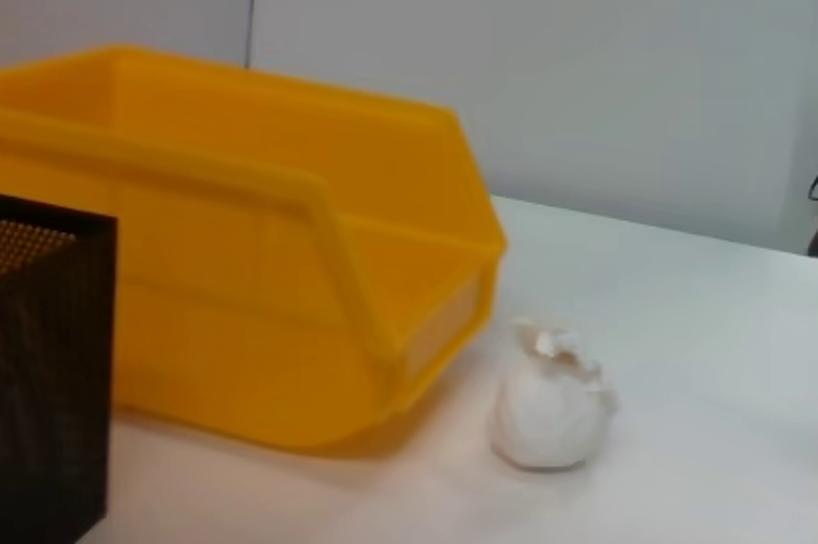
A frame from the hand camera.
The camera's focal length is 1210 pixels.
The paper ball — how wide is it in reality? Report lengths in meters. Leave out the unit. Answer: 0.051
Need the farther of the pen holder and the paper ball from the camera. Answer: paper ball
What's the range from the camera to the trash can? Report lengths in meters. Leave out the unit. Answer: 0.452
